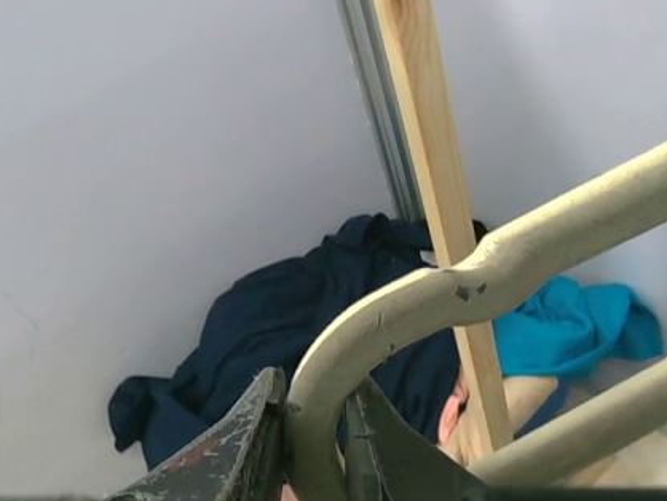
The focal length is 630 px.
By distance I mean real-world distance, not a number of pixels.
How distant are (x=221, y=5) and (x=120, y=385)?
404mm

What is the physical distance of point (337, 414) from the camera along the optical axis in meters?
0.12

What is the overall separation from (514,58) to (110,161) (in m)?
0.39

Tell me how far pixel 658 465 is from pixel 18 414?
2.123ft

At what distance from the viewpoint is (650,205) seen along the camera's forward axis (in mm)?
117

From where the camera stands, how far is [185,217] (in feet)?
2.18

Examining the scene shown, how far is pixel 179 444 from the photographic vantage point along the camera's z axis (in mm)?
599

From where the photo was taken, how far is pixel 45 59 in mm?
545

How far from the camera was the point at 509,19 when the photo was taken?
0.57 metres

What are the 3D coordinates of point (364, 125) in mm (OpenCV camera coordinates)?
(37, -148, 760)

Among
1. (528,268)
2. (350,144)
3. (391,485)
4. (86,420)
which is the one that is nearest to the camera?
(391,485)

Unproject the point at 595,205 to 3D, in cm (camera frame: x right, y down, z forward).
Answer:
(5.0, -0.8, 11.9)

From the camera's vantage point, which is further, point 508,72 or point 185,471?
point 508,72

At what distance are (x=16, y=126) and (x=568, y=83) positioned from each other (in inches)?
18.92

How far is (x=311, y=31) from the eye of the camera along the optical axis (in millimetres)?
683

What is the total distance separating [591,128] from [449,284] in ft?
1.65

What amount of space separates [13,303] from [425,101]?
457 mm

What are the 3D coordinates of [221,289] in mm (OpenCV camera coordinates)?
(-128, 45, 714)

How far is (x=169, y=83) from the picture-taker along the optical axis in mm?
613

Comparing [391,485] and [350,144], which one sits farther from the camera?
[350,144]

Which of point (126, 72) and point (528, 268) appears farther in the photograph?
point (126, 72)

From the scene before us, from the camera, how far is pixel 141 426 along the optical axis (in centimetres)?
65.9

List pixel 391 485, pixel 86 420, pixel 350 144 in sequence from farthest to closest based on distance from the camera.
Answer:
pixel 350 144 > pixel 86 420 > pixel 391 485
